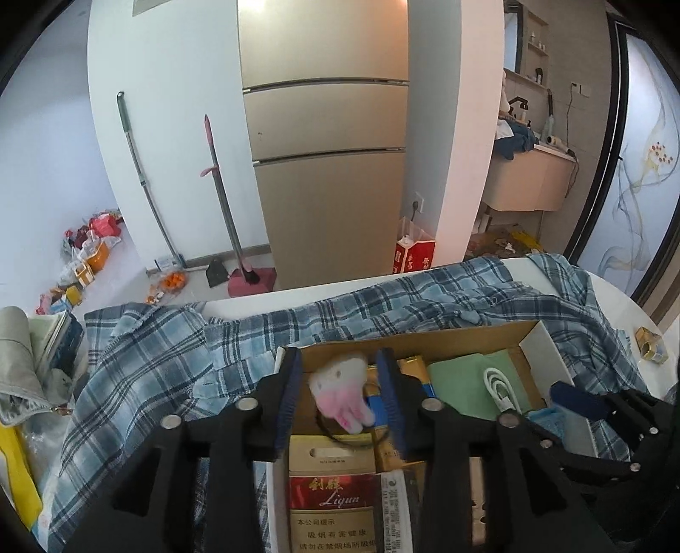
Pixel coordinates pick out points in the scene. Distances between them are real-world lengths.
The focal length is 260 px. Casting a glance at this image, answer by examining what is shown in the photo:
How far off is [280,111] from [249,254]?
1022mm

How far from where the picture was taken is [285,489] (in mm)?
123

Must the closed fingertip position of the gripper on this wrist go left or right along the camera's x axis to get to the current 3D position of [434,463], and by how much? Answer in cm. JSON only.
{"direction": "right", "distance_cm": 2.3}

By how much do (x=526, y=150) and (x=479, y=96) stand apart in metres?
0.363

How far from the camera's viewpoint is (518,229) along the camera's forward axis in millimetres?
1811

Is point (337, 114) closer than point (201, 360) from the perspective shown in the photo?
No

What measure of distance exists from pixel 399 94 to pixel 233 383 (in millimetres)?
886

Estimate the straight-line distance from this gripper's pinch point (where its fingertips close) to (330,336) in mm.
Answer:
107

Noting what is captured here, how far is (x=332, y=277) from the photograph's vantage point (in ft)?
3.767

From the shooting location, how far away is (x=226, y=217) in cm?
101.8

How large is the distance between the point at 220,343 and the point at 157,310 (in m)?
0.083

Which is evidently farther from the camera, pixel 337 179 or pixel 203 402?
pixel 337 179

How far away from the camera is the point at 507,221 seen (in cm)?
176.3

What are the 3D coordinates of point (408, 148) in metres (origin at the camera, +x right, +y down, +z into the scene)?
(0.374, -0.758, 1.256)

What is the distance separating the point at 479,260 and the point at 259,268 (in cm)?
128.2

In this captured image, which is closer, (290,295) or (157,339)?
(157,339)

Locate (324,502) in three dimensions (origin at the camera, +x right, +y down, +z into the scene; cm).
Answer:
(-1.0, 13.1, 11.9)

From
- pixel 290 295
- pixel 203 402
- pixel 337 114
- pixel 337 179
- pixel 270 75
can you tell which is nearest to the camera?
pixel 203 402

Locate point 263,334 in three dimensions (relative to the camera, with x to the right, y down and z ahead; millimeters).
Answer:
(-73, 45, 238)

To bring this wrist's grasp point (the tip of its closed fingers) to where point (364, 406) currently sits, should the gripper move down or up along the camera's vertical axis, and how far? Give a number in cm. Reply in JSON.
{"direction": "down", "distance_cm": 5.0}

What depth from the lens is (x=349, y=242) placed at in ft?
3.398

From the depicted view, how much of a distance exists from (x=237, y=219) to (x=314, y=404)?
140.0 centimetres

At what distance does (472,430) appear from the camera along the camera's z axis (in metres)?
0.064

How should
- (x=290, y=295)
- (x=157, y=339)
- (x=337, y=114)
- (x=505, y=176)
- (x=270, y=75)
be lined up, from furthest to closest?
(x=505, y=176) → (x=337, y=114) → (x=270, y=75) → (x=290, y=295) → (x=157, y=339)

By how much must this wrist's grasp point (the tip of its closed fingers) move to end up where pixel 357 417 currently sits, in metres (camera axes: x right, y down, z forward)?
(0.012, 0.054, 0.033)

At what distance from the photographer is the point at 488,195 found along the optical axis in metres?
1.163

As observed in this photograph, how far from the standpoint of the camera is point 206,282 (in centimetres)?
139.8
